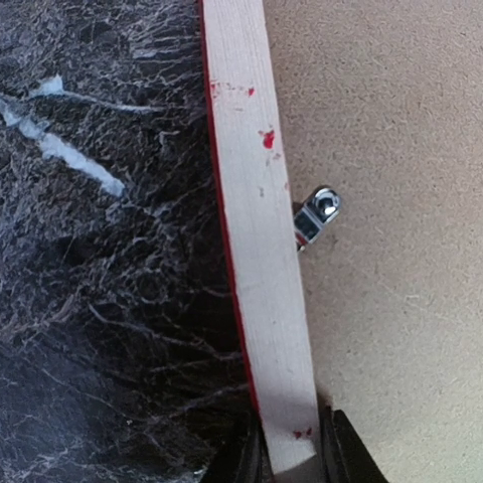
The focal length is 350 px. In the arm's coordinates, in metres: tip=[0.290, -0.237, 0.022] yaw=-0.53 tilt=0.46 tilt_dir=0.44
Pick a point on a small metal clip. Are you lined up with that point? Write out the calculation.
Small metal clip: at (323, 205)
Going straight down, the gripper lands at: (292, 425)
Error right in the picture ≈ 0.010 m
Error up in the picture ≈ 0.064 m
Picture right, in the arm's axes = (cos(yaw), sin(yaw)) = (cos(-0.53), sin(-0.53)) = (0.863, -0.506)
Picture up, in the arm's axes = (-sin(yaw), cos(yaw)) = (0.506, 0.863)
Move = error right × picture right + error up × picture up = 0.010 × (0.863, -0.506) + 0.064 × (0.506, 0.863) = (0.041, 0.050) m
New position = tip + move = (0.290, -0.237) + (0.041, 0.050) = (0.331, -0.187) m
Length of the move = √(0.041² + 0.050²) = 0.065 m
Lined up (within 0.02 m)? 0.065 ≥ 0.02, so no
